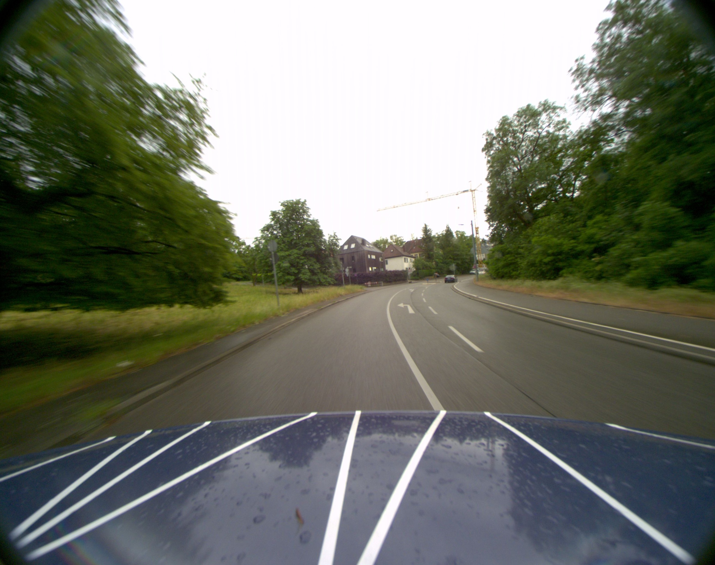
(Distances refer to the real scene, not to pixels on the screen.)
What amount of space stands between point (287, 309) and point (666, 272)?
16516 millimetres

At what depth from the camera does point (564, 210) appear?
23.2 m

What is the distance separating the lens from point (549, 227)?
2113 centimetres

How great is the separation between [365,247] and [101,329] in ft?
160

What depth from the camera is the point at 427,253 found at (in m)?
79.1

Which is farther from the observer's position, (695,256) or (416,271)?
(416,271)

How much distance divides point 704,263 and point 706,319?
16.7ft

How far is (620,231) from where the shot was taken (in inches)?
543

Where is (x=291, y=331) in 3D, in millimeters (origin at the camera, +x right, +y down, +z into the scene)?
(-2418, 1637, 8962)

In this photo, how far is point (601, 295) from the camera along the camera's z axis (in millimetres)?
10129

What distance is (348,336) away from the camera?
773 centimetres

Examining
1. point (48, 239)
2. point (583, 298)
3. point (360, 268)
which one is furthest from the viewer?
point (360, 268)

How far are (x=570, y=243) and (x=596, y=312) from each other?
12504 millimetres

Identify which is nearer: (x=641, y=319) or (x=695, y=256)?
(x=641, y=319)

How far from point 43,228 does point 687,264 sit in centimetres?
1948

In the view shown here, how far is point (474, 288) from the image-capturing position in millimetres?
26124

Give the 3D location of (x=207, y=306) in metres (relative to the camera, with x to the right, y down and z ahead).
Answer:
(-5.87, 0.80, 9.72)

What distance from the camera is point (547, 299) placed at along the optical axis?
13.3 metres

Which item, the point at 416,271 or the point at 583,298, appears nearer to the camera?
the point at 583,298

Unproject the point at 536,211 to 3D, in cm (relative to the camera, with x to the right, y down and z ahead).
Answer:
(2574, -1068, 3649)

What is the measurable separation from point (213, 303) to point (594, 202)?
2730cm

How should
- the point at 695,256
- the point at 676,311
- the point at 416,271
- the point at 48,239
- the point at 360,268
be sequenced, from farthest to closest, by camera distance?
the point at 416,271, the point at 360,268, the point at 695,256, the point at 676,311, the point at 48,239

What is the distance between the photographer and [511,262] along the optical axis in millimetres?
32230
